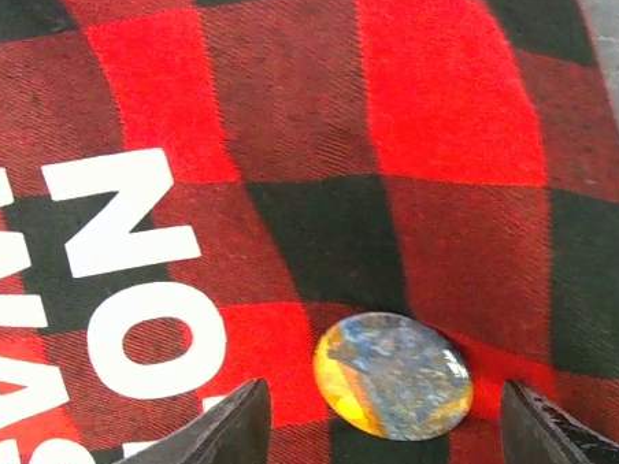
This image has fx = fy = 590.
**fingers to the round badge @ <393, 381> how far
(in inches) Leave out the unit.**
0.3

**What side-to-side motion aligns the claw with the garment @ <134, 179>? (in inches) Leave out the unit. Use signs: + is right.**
-2.6

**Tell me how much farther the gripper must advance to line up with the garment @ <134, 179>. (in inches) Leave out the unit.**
1.9

